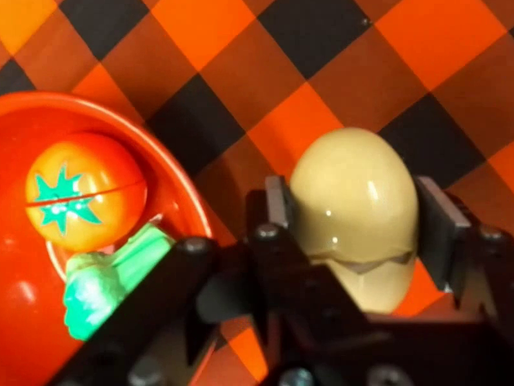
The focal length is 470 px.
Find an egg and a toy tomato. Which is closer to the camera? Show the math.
Egg: pixel (351, 183), depth ≈ 14.5 cm
Toy tomato: pixel (85, 178), depth ≈ 22.0 cm
Depths: 14.5 < 22.0
Answer: egg
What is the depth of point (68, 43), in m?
0.26
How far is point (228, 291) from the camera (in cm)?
11.6
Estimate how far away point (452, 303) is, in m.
0.23
